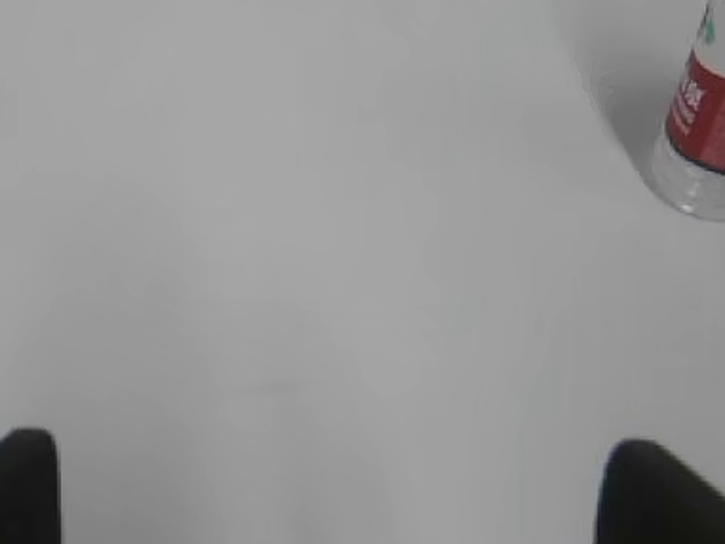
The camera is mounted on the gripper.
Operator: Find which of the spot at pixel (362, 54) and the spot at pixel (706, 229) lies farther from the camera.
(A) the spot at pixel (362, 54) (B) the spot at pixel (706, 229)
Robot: (A)
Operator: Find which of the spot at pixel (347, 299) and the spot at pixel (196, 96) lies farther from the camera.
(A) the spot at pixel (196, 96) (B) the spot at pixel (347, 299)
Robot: (A)
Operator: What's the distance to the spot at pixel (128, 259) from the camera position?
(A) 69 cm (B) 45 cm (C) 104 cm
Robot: (B)
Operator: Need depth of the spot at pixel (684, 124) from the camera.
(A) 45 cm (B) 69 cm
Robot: (A)
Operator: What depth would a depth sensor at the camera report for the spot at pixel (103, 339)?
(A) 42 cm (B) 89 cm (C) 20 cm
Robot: (A)
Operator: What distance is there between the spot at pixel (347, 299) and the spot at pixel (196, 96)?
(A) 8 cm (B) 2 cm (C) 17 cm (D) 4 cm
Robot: (C)
